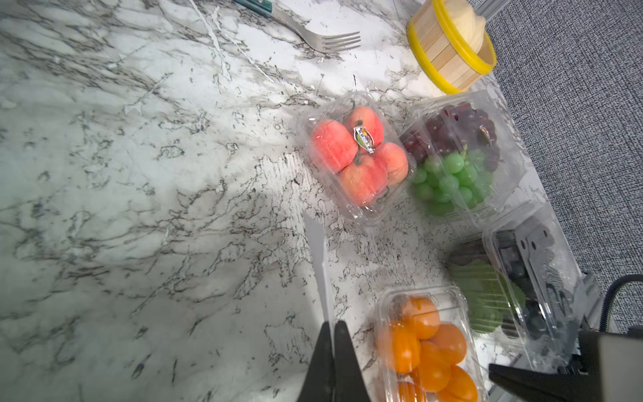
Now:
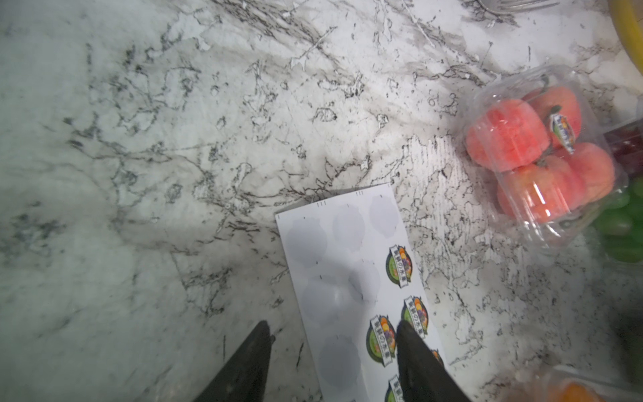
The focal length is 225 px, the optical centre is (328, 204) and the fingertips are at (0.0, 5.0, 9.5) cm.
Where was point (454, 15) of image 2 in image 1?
[288, 55]
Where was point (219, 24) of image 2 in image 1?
[25, 80]
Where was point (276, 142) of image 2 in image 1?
[118, 185]
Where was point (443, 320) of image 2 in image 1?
[312, 296]
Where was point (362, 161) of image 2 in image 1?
[217, 186]
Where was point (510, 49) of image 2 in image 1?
[339, 78]
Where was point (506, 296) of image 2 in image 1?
[361, 264]
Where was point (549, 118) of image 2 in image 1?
[353, 130]
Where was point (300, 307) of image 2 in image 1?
[168, 328]
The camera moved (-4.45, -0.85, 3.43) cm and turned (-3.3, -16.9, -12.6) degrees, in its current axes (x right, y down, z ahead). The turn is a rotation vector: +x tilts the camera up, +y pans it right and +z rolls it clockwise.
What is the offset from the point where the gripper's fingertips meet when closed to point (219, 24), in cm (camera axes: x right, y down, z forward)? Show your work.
Same point in image 1: (25, 80)
Lens distortion: small
Corrected for the turn = (25, 80) rotated by (3.3, 16.9, 12.6) degrees = (180, 53)
Parallax in x = 180 - 219 = -39 px
Pixels from centre = 180 - 328 = -148 px
Depth = (focal length × move right - pixels from centre × move ahead) / parallax = (225 × (-4.45) - (-148) × 3.43) / (-39) = (-1001.25 - (-507.64)) / (-39) = -493.61 / (-39) = 12.7 cm
Right of the camera ≈ -6.2 cm
Down from the camera ≈ -9.6 cm
From the fingertips = (right, down, depth) - fingertips = (-6.2, -9.6, 12.7) - (0.0, 5.0, 9.5) = (-6.2, -14.6, 3.2) cm
Would the fingertips close on that exact spot? no
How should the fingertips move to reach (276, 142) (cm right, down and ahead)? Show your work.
Same point in image 1: (118, 185)
Lens distortion: small
Corrected for the turn = (118, 185) rotated by (3.3, 16.9, 12.6) degrees = (224, 145)
Parallax in x = 224 - 276 = -52 px
Pixels from centre = 224 - 328 = -104 px
Depth = (focal length × move right - pixels from centre × move ahead) / parallax = (225 × (-4.45) - (-104) × 3.43) / (-52) = (-1001.25 - (-356.72)) / (-52) = -644.53 / (-52) = 12.4 cm
Right of the camera ≈ -2.9 cm
Down from the camera ≈ -3.2 cm
From the fingertips = (right, down, depth) - fingertips = (-2.9, -3.2, 12.4) - (0.0, 5.0, 9.5) = (-2.9, -8.2, 2.9) cm
Would the fingertips close on that exact spot? no
